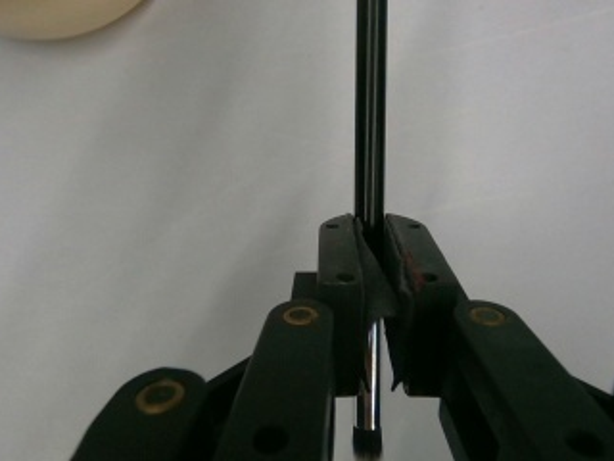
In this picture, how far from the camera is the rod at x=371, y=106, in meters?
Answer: ~0.089 meters
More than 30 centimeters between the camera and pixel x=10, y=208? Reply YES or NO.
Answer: NO
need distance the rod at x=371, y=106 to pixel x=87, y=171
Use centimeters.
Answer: ~11.6 centimeters
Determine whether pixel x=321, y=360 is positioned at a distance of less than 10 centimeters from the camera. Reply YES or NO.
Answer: YES
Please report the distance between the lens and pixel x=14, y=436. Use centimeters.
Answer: ~15.5 centimeters
